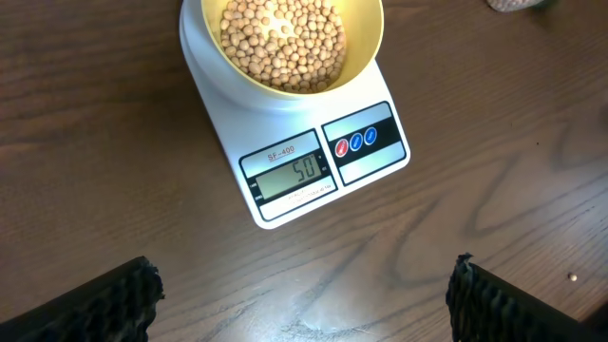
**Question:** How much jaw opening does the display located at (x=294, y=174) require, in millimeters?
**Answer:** It measures about 18 mm.

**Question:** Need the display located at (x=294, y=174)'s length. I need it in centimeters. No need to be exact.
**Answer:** It's 5 cm long.

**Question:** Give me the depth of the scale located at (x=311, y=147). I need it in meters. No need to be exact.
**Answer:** 0.25 m or so.

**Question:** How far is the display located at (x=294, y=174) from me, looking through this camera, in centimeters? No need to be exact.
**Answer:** Looks like 25 cm.

